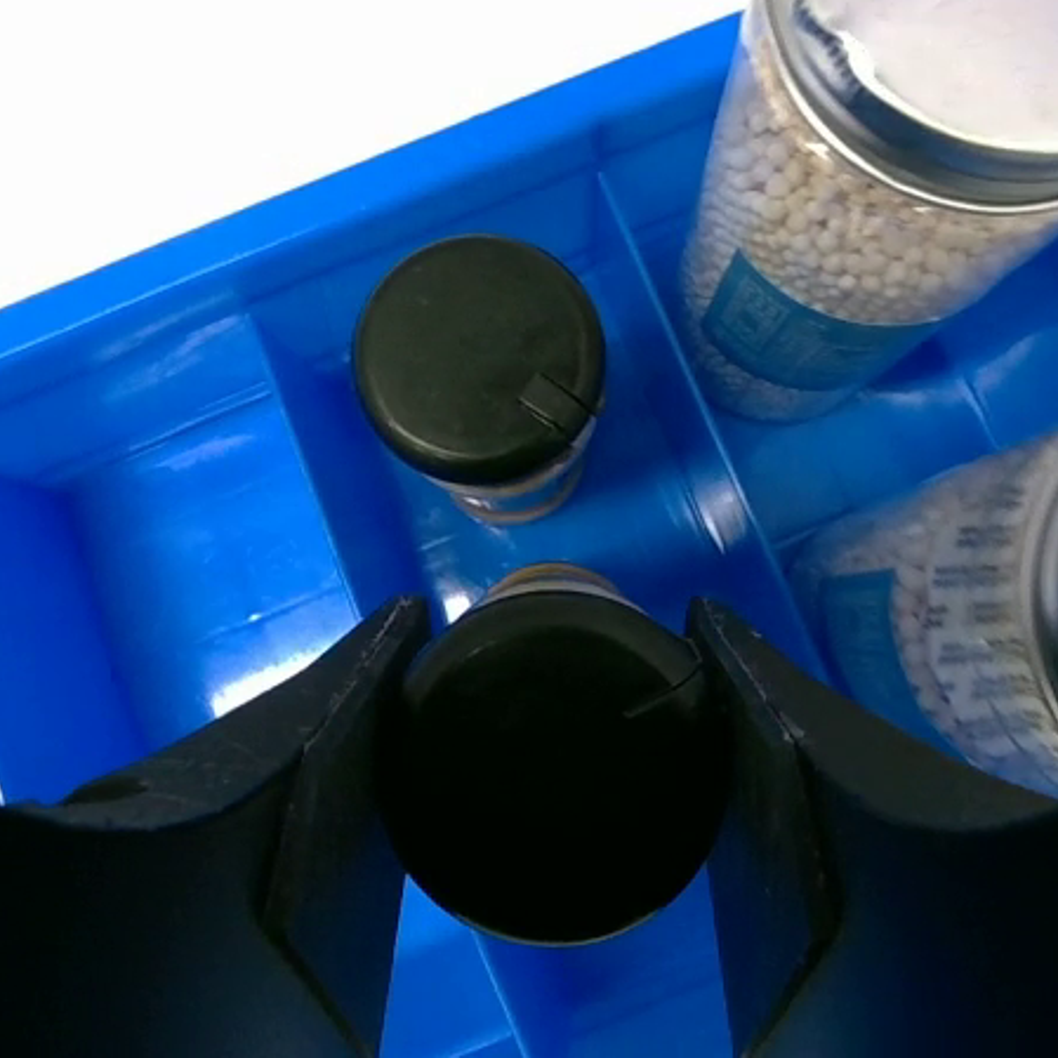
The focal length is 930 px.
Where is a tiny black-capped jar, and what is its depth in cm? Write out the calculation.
Position in the image: (559, 752)
Opposite edges: (553, 590), (553, 946)
Size in the image = 946 - 590 = 356 px
Actual size ≈ 3.9 cm
Depth = focal length × actual size / size in the image = 930 × 3.9 / 356 = 10.2 cm
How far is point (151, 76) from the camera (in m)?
0.27
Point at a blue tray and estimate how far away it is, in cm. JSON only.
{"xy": [93, 387], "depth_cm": 20.2}
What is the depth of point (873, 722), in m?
0.09
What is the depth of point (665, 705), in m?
0.10
